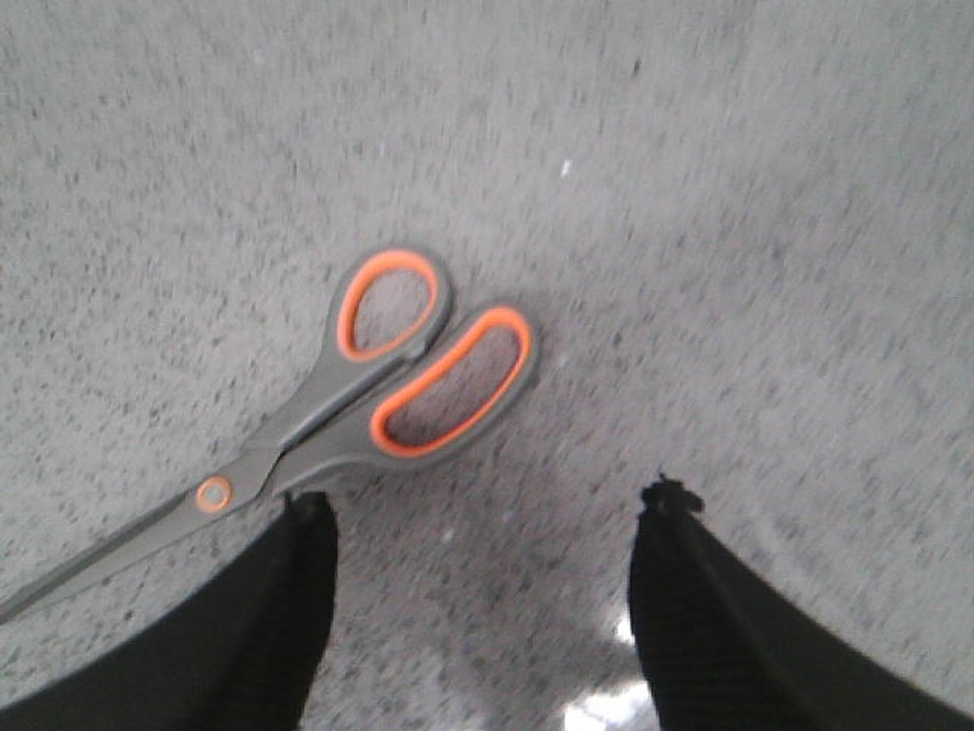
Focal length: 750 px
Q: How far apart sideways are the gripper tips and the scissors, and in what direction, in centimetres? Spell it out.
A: Left: five centimetres.
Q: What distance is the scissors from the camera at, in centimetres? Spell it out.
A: Twenty-five centimetres.
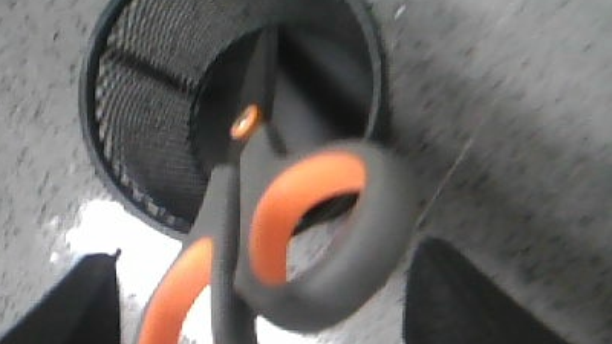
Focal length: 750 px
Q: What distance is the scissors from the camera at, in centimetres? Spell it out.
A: Fifteen centimetres.
